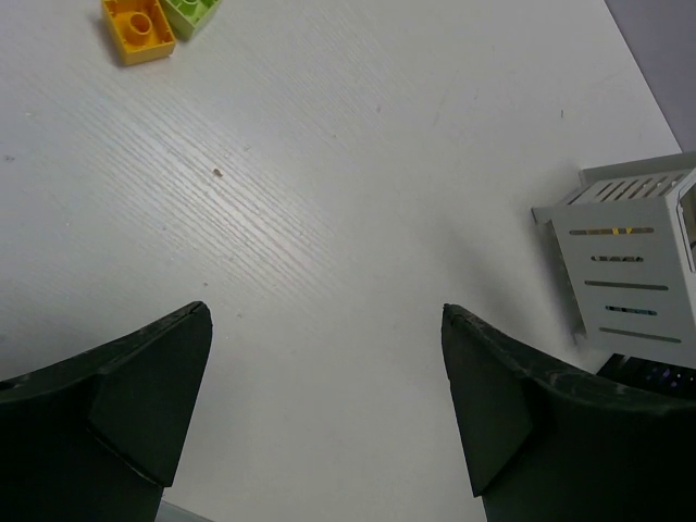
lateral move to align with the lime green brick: left 0.094 m
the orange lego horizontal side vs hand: left
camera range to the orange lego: 0.268 m
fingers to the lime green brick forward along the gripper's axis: 0.210 m
